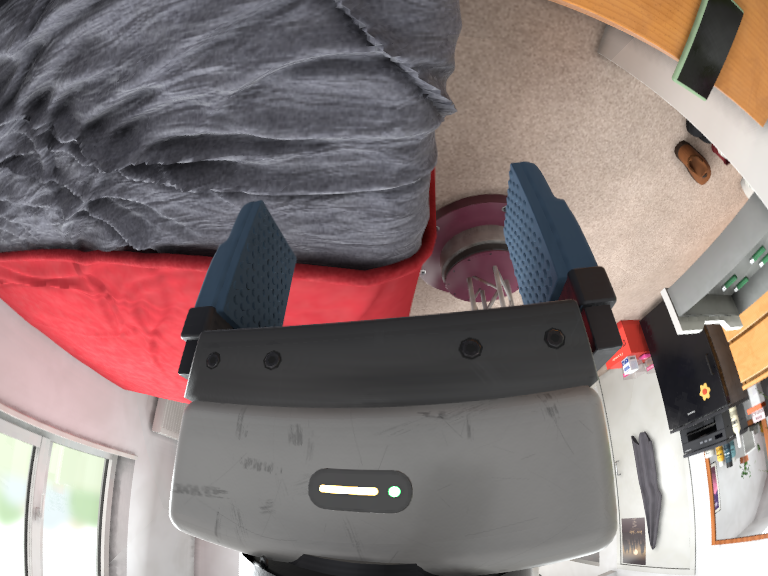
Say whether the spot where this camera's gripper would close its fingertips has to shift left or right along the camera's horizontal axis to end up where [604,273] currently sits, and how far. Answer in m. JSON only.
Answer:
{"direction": "right", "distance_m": 0.055}

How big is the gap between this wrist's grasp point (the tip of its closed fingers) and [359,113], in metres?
0.23

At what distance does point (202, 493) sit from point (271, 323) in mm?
73

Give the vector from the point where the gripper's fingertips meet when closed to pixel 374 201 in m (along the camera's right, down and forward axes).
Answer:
(-0.014, -0.081, 0.281)

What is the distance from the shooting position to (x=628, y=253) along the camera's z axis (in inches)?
49.38

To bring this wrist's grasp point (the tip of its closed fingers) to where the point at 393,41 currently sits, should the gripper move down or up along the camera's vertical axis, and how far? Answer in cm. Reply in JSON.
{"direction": "up", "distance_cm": 18.4}

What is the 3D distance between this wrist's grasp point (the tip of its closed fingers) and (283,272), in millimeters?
51

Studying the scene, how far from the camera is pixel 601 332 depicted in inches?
2.54

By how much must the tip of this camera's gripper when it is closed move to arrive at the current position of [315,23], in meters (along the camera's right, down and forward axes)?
(-0.062, -0.203, 0.089)

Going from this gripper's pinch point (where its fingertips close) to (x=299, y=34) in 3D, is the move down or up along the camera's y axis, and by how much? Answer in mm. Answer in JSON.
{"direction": "up", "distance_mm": 194}

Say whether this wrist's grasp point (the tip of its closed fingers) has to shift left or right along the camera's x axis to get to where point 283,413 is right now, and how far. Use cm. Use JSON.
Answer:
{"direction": "left", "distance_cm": 2.3}

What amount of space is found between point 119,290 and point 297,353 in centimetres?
69.8

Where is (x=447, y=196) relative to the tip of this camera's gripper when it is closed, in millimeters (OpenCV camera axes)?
(213, -280, 932)

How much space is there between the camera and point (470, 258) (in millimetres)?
1081

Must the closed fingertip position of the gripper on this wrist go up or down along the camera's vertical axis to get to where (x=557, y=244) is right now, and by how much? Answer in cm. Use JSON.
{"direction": "down", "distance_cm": 1.8}

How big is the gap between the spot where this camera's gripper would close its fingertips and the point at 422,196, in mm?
318

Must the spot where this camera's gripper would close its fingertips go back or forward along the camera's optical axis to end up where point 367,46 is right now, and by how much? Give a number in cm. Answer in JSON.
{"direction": "forward", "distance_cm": 10.4}

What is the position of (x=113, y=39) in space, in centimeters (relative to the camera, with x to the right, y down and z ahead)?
(-29.0, -26.7, 18.8)

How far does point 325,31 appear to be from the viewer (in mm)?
221

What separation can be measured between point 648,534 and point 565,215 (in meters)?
3.33
